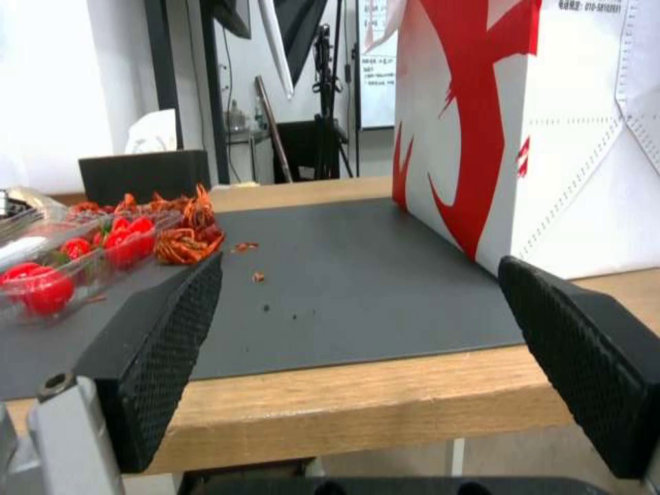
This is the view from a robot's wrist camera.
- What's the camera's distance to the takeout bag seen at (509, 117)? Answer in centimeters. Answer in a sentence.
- The distance between the lens and the takeout bag seen at (509, 117) is 24.9 cm.
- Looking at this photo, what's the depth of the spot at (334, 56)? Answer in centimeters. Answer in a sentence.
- The spot at (334, 56) has a depth from the camera of 192.4 cm.
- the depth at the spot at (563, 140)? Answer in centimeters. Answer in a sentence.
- The range from the camera to the spot at (563, 140) is 24.4 cm.
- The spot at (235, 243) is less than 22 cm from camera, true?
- No
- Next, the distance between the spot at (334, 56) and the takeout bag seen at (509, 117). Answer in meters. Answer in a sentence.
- The spot at (334, 56) and the takeout bag seen at (509, 117) sit about 1.845 m from each other.
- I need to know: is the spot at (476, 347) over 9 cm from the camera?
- Yes
